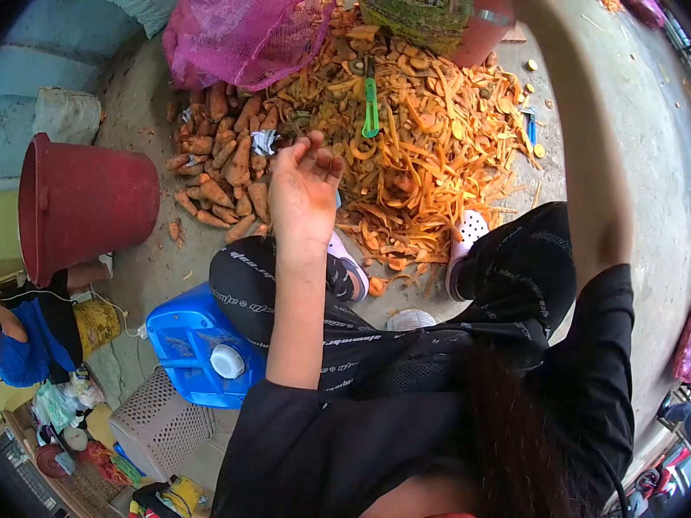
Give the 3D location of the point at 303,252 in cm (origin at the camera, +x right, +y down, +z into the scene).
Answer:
(-4.0, -0.6, 24.8)

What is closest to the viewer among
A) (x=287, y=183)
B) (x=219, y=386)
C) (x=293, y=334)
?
(x=287, y=183)

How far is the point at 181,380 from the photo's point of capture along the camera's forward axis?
0.514 meters

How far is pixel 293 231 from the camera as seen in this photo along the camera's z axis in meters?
0.241

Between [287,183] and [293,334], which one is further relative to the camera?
[293,334]

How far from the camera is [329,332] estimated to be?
1.202 ft

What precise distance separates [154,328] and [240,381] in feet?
0.774

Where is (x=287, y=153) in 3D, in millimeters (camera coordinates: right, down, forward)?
(-57, -104, 245)

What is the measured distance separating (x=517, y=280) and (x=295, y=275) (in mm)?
302

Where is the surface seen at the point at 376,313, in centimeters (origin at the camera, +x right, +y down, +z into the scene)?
(8.8, 15.4, 74.3)

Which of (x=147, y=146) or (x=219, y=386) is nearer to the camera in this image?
(x=219, y=386)

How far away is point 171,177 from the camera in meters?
0.768

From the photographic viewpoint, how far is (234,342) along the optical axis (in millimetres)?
475

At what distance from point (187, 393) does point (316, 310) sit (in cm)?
49.3

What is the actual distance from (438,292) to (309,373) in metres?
0.504

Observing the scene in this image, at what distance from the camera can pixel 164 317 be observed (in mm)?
459

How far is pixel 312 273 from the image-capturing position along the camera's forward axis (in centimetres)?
26.4

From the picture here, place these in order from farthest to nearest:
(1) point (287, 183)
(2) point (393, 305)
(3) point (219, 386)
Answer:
(2) point (393, 305), (3) point (219, 386), (1) point (287, 183)

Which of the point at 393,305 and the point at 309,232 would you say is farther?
the point at 393,305

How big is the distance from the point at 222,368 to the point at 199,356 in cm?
6.9

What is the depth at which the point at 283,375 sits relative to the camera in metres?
0.298

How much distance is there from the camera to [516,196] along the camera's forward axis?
0.618m

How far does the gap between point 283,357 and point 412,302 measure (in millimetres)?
512
